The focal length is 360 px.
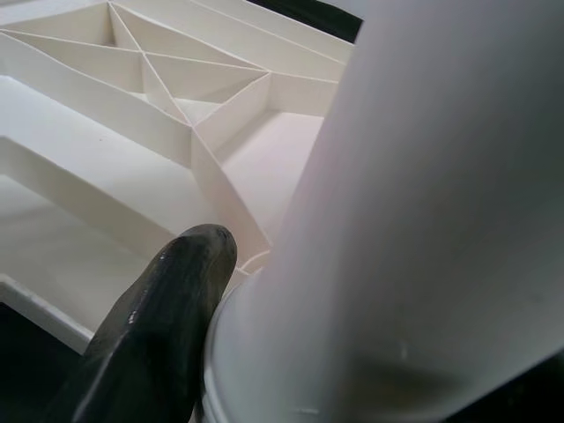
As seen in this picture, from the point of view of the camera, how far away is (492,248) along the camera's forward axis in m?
0.06

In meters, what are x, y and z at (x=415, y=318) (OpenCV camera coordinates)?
(0.024, 0.020, 0.065)

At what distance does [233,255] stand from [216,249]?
0.50 inches

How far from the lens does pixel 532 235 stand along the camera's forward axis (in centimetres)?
5.8

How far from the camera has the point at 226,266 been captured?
0.08 metres

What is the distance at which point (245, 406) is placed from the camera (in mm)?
61

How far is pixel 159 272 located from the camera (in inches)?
2.64

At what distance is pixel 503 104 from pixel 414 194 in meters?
0.02

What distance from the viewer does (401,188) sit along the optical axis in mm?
61

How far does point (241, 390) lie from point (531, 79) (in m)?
0.07

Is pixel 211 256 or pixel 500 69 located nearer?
pixel 500 69

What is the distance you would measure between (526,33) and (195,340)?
0.07 m

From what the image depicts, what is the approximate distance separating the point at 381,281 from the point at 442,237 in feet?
0.04

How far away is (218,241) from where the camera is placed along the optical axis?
0.264 ft

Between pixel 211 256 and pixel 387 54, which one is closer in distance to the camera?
pixel 387 54

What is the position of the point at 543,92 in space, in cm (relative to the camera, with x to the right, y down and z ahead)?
(3.7, -1.7, 5.1)

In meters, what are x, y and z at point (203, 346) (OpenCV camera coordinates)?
(-0.015, 0.025, 0.064)

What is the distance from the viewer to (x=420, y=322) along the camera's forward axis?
2.56 inches

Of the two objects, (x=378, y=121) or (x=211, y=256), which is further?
(x=211, y=256)

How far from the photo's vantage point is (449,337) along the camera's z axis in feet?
0.21
